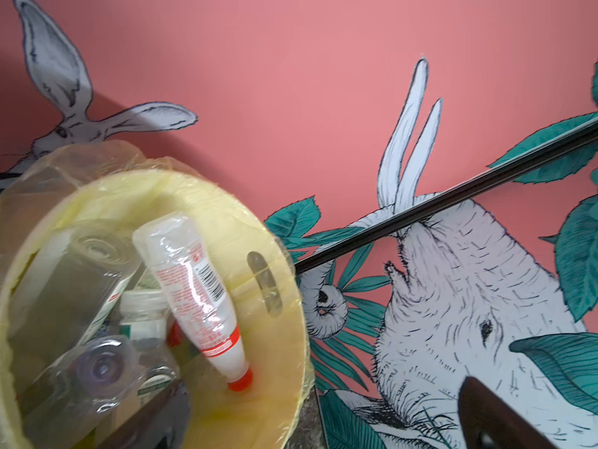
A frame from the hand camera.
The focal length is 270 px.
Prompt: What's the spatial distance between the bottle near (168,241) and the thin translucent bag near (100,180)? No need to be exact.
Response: It's about 7cm.

